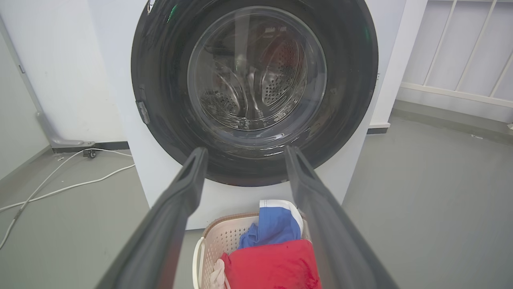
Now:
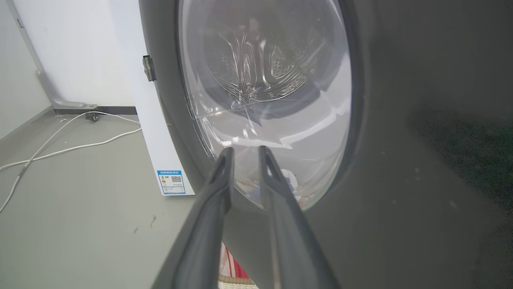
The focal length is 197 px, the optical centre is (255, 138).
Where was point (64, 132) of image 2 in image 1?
[61, 171]
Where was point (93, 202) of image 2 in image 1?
[88, 243]
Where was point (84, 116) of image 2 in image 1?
[82, 154]
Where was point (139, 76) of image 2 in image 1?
[131, 116]
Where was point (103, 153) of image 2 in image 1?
[99, 191]
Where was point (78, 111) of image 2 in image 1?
[76, 149]
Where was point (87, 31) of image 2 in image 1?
[85, 73]
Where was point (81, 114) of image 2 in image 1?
[79, 152]
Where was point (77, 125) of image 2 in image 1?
[74, 162]
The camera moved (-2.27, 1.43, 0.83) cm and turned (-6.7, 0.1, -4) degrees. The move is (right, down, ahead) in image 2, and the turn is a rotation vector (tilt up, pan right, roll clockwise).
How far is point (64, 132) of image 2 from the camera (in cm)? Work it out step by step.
In image 1: (61, 171)
Lens distortion: too large to triangulate
Depth ≈ 92.7 cm
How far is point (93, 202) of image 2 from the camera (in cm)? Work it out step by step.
In image 1: (88, 243)
Lens distortion: too large to triangulate
Depth ≈ 63.5 cm
